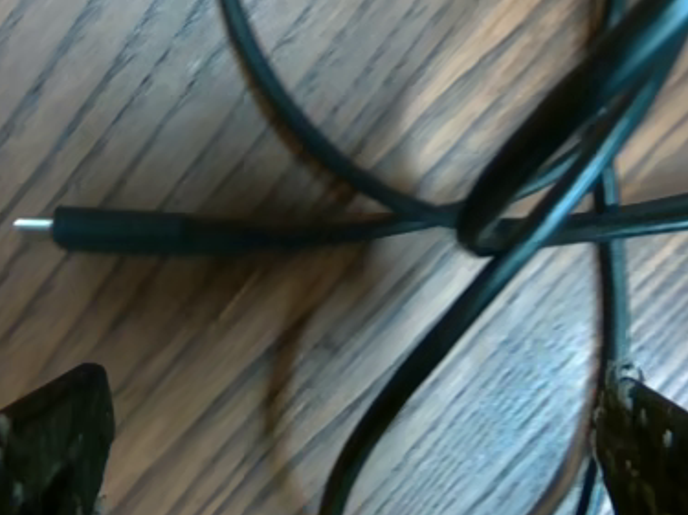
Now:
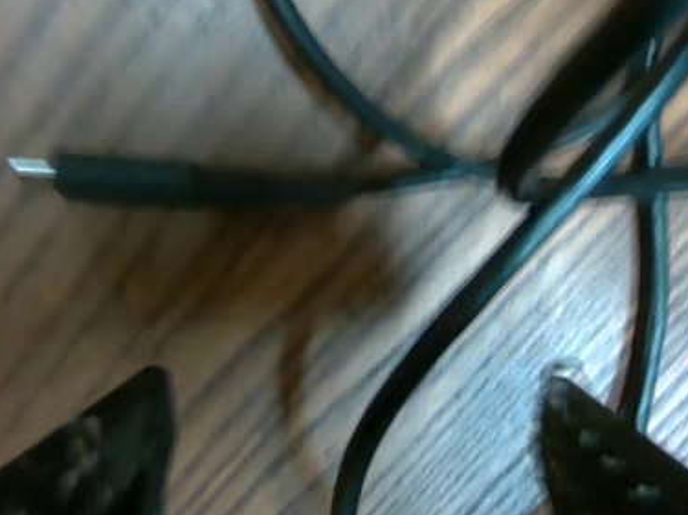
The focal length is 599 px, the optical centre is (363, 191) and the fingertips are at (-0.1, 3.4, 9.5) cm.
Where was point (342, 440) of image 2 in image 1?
[325, 471]
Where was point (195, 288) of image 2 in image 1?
[185, 331]
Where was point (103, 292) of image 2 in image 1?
[98, 335]
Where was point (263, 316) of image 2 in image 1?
[249, 355]
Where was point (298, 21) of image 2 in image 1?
[278, 83]
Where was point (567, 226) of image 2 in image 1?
[533, 266]
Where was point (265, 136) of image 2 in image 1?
[249, 190]
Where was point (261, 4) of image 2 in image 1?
[244, 70]
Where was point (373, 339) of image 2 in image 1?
[353, 375]
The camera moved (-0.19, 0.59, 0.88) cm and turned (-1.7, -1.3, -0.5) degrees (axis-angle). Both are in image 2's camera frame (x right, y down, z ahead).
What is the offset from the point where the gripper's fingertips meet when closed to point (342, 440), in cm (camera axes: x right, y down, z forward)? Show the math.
Same point in image 1: (325, 471)
Lens distortion: small
Without the rotation = (325, 471) rotated by (1.7, 1.3, 0.5) degrees = (337, 449)
Parallax in y = 449 − 440 = 9 px, too small to triangulate
Depth by eye ≈ 12.5 cm
Right of the camera = (x − centre x) × depth ÷ focal length = (342 − 363) × 12.5 ÷ 599 = -0.4 cm
Down from the camera = (y − centre y) × depth ÷ focal length = (440 − 191) × 12.5 ÷ 599 = 5.2 cm
Offset = (right, down, depth) − fingertips = (-0.4, 5.2, 12.5) − (-0.1, 3.4, 9.5) = (-0.3, 1.8, 3.0) cm
Would the fingertips close on that exact spot? no
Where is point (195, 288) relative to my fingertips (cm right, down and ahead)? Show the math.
Same point in image 1: (185, 331)
Lens distortion: small
Without the rotation = (185, 331) rotated by (1.7, 1.3, 0.5) degrees = (200, 310)
Parallax in y = 310 − 288 = 22 px
Pixels from centre = 310 − 191 = 119 px
Depth = (focal length × move down − pixels from centre × move ahead) ÷ parallax = (599 × 0.59 − 119 × 0.88) ÷ 22 = (353.41 − 104.72) ÷ 22 = 248.69 ÷ 22 = 11.3 cm
Right of the camera = (x − centre x) × depth ÷ focal length = (195 − 363) × 11.3 ÷ 599 = -3.2 cm
Down from the camera = (y − centre y) × depth ÷ focal length = (288 − 191) × 11.3 ÷ 599 = 1.8 cm
Offset = (right, down, depth) − fingertips = (-3.2, 1.8, 11.3) − (-0.1, 3.4, 9.5) = (-3.1, -1.6, 1.8) cm
Would the fingertips close on that exact spot? no
